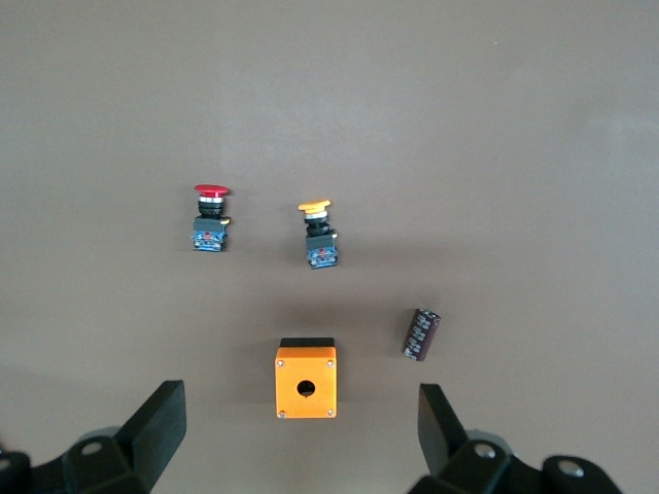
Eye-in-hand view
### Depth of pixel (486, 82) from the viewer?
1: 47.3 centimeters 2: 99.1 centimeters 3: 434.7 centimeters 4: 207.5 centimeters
1

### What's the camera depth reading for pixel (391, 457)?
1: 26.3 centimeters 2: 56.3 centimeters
2

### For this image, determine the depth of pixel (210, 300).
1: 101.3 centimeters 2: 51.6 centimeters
2

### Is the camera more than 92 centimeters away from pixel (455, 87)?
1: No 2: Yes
1

